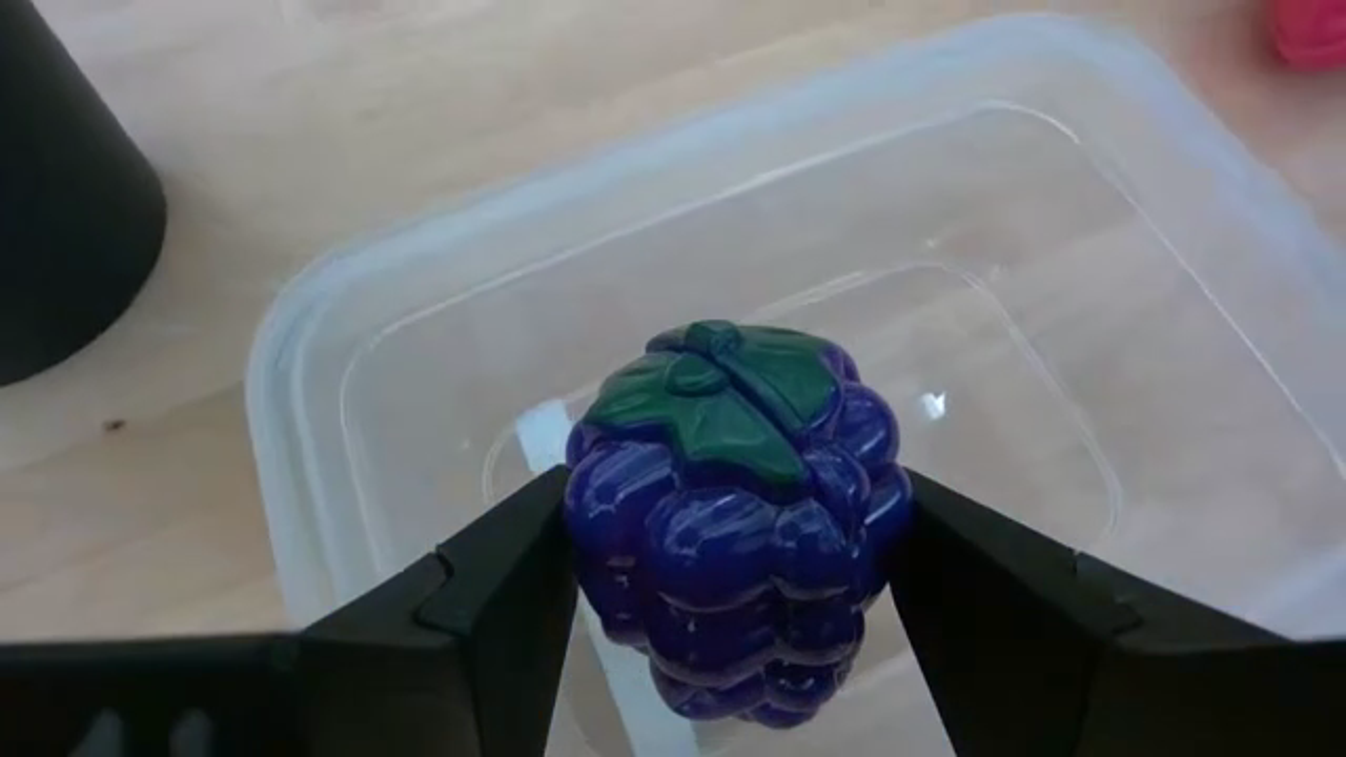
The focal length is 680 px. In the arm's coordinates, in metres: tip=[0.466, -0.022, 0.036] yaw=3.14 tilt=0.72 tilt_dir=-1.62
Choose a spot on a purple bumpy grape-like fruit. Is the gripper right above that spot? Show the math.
Purple bumpy grape-like fruit: at (737, 516)
Spot straight below the gripper: (741, 502)
Error right in the image ~ -0.005 m
Error up in the image ~ -0.009 m
Image right, in the arm's axes = (cos(yaw), sin(yaw)) = (cos(3.14), sin(3.14)) = (-1.000, 0.002)
Image up, in the arm's axes = (-sin(yaw), cos(yaw)) = (-0.002, -1.000)
Move = error right * image right + error up * image up = -0.005 * (-1.000, 0.002) + (-0.009) * (-0.002, -1.000) = (0.005, 0.009) m
Goal = tip + move = (0.466, -0.022) + (0.005, 0.009) = (0.471, -0.013) m
Distance to move = sqrt(0.005**2 + 0.009**2) = 0.010 m
Lined up (within 0.02 m)? 0.010 < 0.02, so yes
